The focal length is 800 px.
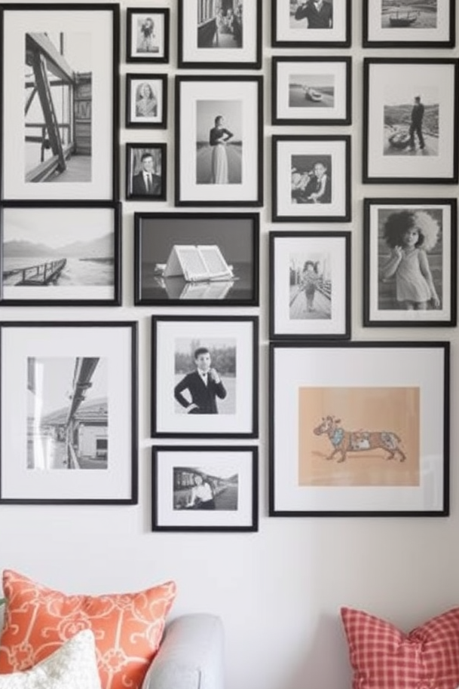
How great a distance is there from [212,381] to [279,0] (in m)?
1.20

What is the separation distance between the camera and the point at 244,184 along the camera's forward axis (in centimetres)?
253

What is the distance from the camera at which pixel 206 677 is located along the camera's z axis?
1.89 metres

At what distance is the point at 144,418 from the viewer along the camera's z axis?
99.4 inches

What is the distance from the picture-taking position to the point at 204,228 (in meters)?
2.53

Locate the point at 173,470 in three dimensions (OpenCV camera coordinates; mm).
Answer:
(-173, 392, 2485)

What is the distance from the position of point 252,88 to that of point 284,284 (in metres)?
0.62

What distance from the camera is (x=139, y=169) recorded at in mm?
2549

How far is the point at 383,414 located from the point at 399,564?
1.56 feet

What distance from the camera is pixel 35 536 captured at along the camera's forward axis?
2507mm

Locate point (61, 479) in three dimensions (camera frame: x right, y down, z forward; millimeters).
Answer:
(-523, 423, 2502)

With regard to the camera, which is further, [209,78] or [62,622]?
[209,78]

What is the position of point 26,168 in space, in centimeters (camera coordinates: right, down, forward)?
(-63, -54, 257)

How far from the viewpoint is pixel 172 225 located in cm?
253

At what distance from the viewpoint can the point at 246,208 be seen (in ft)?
8.32

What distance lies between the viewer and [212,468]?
2.48m

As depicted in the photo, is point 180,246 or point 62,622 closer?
point 62,622

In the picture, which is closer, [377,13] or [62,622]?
[62,622]

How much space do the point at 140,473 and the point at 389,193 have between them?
117cm

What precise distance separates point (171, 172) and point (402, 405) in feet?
3.37

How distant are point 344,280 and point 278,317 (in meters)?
0.24
